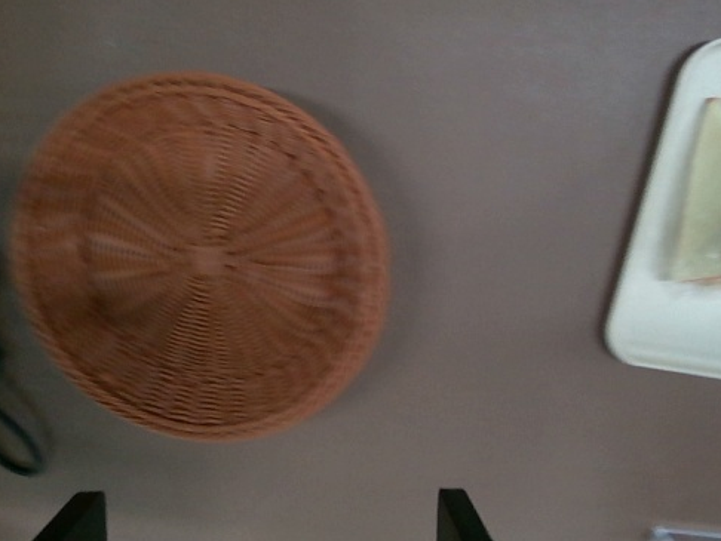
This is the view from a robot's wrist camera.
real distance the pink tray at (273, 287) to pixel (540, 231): Pink tray not visible
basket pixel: (201, 252)
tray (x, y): (720, 334)
